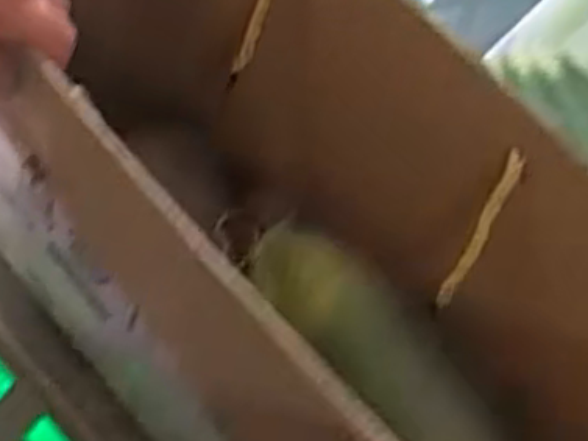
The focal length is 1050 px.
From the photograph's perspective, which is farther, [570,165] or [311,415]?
[570,165]

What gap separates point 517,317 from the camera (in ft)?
1.64

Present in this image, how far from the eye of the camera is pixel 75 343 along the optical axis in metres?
0.60

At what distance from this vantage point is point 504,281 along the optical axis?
1.608ft

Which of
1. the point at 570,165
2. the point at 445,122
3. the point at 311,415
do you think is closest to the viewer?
the point at 311,415

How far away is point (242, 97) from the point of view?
23.16 inches

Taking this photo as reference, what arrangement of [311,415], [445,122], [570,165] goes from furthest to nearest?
[445,122], [570,165], [311,415]

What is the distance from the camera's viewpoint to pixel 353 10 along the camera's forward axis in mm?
483

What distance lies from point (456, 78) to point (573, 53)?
1.102 ft

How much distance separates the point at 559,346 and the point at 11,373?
0.33 metres

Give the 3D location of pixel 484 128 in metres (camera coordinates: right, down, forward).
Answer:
(0.077, -0.039, 0.462)

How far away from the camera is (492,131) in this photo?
1.501 ft

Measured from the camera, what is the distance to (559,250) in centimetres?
45.9

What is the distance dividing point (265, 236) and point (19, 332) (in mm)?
177

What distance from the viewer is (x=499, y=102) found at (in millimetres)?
442

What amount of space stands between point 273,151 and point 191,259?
235 millimetres

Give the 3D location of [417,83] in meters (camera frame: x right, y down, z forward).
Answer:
(0.053, -0.061, 0.482)

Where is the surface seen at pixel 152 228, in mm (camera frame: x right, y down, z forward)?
(-54, 3, 395)

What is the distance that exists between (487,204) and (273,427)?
0.452ft

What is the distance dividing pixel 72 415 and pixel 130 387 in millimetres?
78

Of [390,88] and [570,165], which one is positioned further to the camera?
[390,88]

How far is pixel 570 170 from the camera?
43.6 centimetres
